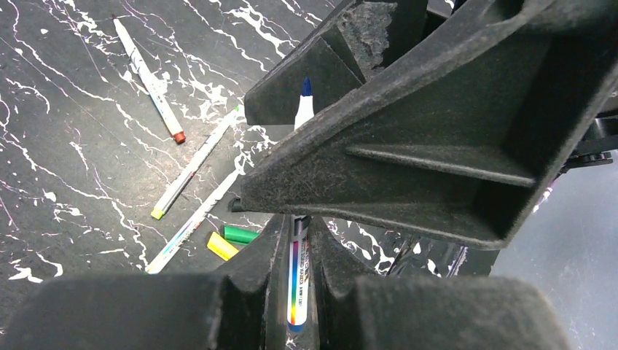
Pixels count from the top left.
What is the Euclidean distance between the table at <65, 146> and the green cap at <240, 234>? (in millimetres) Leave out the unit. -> 168
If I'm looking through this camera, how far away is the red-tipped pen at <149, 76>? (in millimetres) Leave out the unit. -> 292
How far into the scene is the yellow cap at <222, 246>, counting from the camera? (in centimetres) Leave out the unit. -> 29.2
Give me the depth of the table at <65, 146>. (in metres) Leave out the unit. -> 0.266
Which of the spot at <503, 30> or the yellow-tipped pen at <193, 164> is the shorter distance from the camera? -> spot at <503, 30>
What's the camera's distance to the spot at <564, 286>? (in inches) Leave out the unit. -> 19.0
